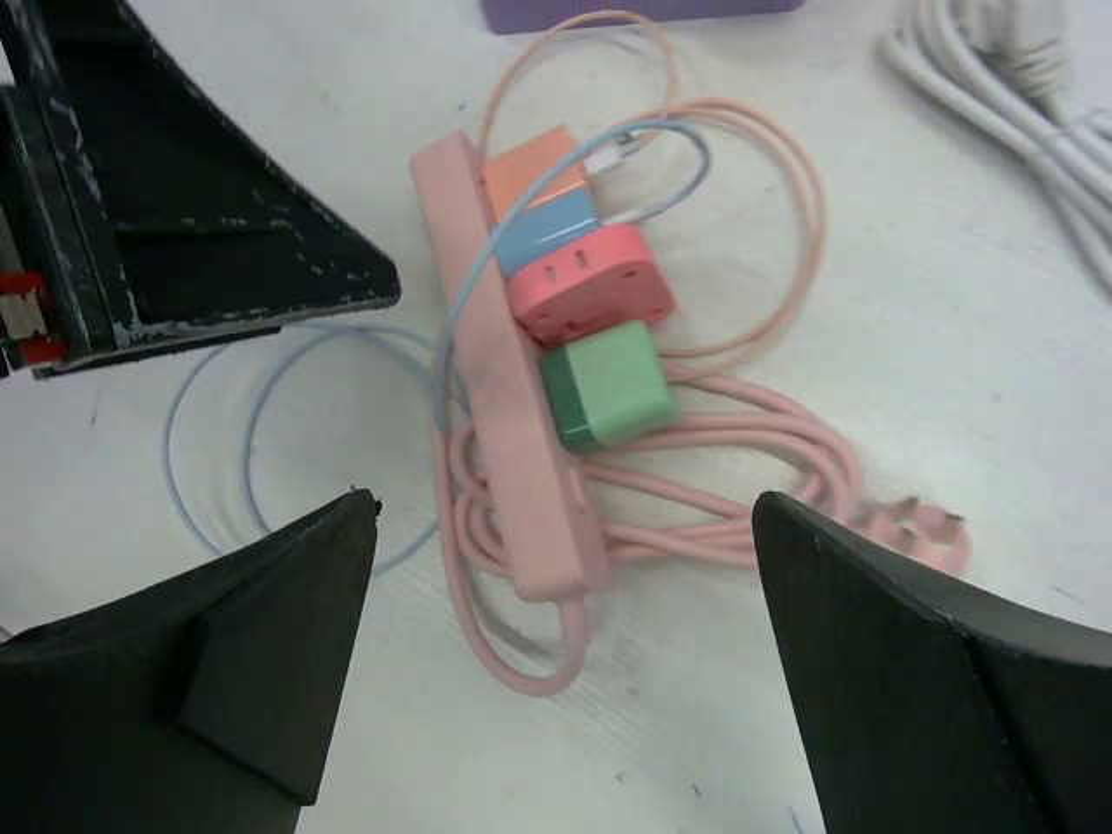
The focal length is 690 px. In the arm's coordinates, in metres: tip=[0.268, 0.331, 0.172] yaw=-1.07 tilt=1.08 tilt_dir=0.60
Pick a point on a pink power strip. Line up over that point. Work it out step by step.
Pink power strip: pixel (553, 542)
Going straight down, the gripper lands at: (627, 534)
Gap right in the image ≈ -0.021 m
Gap up in the image ≈ -0.005 m
Image right, in the arm's axes = (cos(yaw), sin(yaw)) = (cos(-1.07), sin(-1.07)) = (0.480, -0.877)
Image up, in the arm's axes = (-sin(yaw), cos(yaw)) = (0.877, 0.480)
Move = gap right × image right + gap up × image up = -0.021 × (0.480, -0.877) + (-0.005) × (0.877, 0.480) = (-0.014, 0.016) m
New position = tip + move = (0.268, 0.331) + (-0.014, 0.016) = (0.254, 0.347) m
Distance to move = √((-0.014)² + 0.016²) = 0.021 m
Lined up already (within 0.02 m)? 0.021 ≥ 0.02, so no
